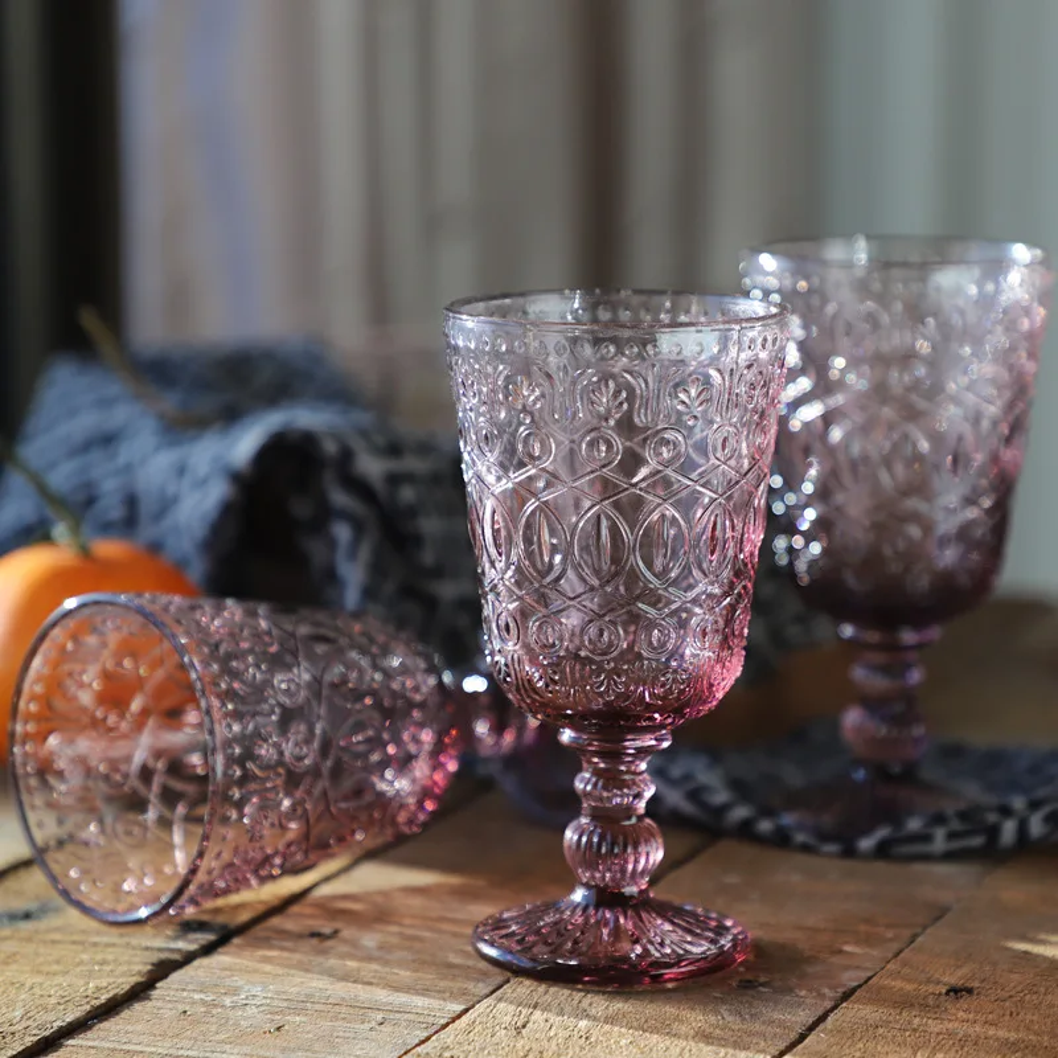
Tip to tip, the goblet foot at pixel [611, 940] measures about 2.6 inches.
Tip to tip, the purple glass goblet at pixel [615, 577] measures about 6.5 inches.
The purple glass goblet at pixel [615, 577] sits 24.8 inches from the camera.
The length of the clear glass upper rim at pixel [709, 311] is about 3.3 inches.
